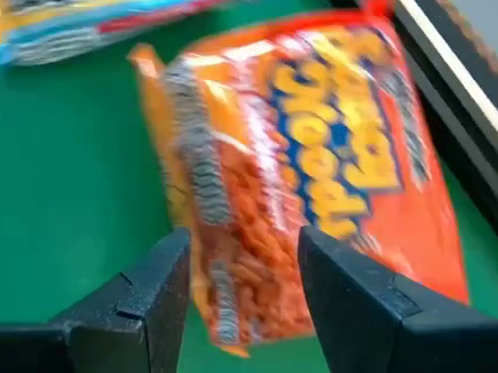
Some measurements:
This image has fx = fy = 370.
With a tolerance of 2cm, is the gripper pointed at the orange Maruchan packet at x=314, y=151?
no
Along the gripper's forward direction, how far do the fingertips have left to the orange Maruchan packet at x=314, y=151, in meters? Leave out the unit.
0.04
